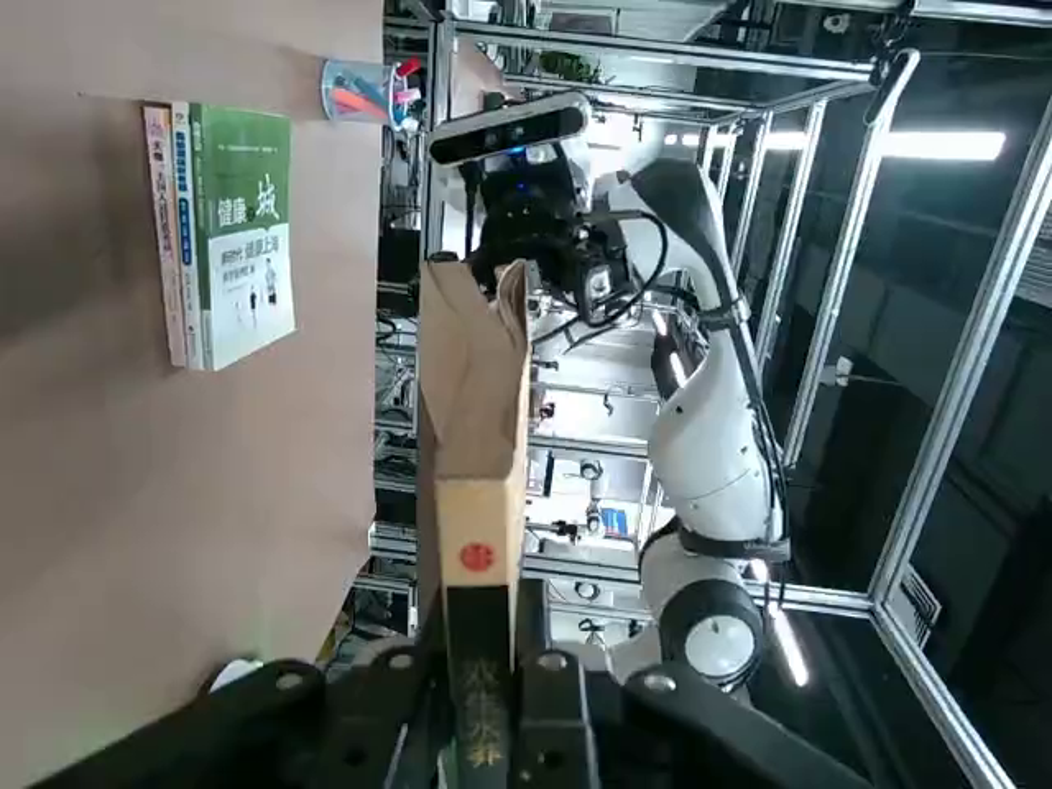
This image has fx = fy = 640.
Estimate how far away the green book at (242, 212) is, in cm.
61.6
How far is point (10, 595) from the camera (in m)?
0.45
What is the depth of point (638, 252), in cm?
51.8
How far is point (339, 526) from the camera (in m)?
1.20
